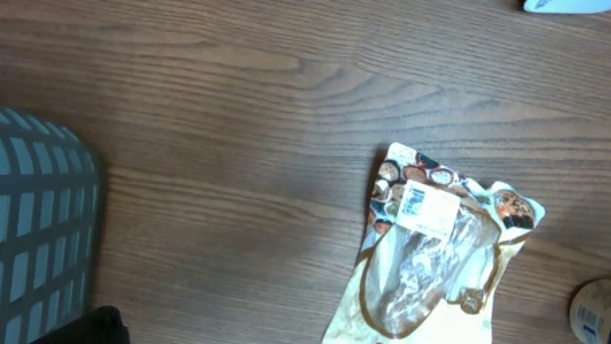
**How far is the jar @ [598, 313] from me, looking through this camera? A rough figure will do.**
35 centimetres

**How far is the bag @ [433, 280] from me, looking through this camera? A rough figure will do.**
37 centimetres

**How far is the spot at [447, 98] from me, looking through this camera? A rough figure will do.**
39 centimetres

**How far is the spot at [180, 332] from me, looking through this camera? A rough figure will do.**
40 centimetres

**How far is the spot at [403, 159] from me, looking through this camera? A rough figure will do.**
36 centimetres

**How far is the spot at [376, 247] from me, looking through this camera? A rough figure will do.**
38 centimetres

